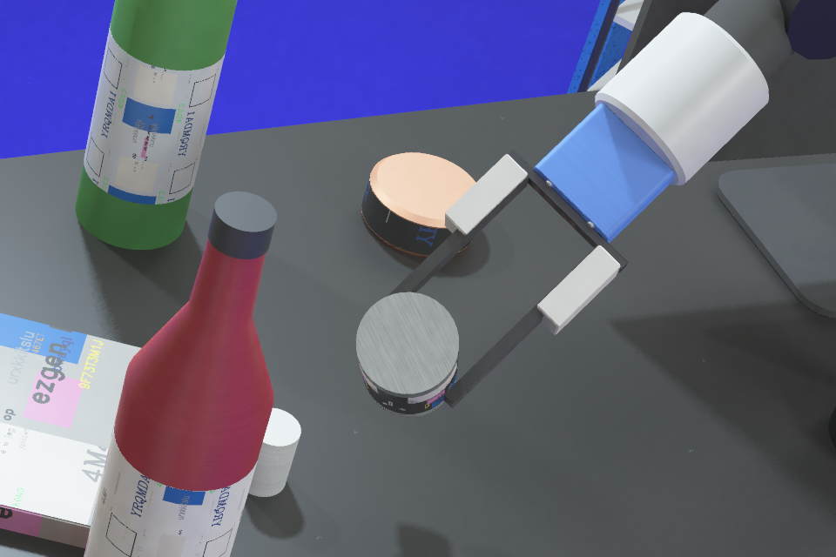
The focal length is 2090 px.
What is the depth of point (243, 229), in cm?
97.6
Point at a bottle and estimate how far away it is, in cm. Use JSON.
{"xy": [407, 353], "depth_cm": 112.7}
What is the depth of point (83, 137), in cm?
304.4
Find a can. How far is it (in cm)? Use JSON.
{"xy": [413, 200], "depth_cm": 148.4}
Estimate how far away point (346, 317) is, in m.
1.422
